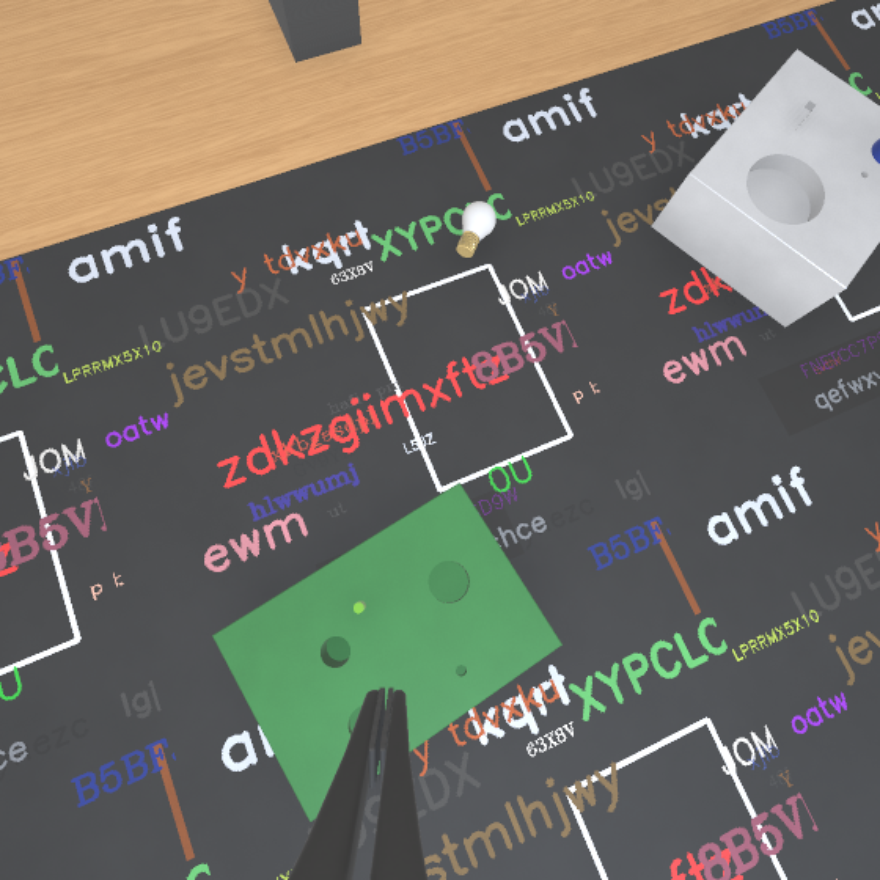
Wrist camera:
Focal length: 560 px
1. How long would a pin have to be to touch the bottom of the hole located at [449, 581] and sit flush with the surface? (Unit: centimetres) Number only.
0.6
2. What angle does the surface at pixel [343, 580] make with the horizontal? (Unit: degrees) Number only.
0
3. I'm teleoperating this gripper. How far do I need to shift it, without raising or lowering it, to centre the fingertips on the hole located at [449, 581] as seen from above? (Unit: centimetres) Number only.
3.2
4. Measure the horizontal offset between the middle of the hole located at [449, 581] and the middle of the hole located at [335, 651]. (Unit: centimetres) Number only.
6.1
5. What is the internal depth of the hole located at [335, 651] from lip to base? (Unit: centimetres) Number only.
2.1
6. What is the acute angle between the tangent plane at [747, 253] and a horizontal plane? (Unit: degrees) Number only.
90
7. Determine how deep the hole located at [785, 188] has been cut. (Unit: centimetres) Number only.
1.2
